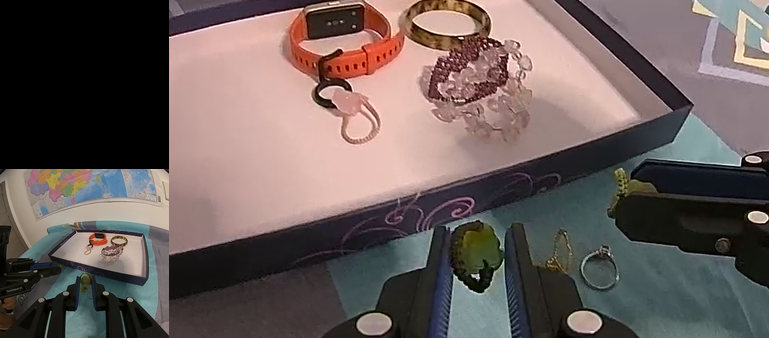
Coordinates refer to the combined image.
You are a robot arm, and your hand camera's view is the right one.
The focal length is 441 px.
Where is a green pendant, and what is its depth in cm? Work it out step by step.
Pixel: (474, 252)
Endpoints: (477, 220), (477, 293)
Size in the image = 293 - 220 = 73 px
Actual size ≈ 2.1 cm
Distance from the camera = focal length × actual size / size in the image = 441 × 2.1 / 73 = 12.7 cm
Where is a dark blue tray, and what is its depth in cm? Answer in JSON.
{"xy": [402, 220], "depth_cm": 17.5}
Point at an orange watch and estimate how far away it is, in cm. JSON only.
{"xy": [345, 37], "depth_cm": 28.5}
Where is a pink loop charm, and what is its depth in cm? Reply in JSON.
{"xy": [351, 116], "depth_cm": 23.3}
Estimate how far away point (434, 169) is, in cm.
21.5
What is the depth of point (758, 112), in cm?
29.6
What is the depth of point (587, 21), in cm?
30.7
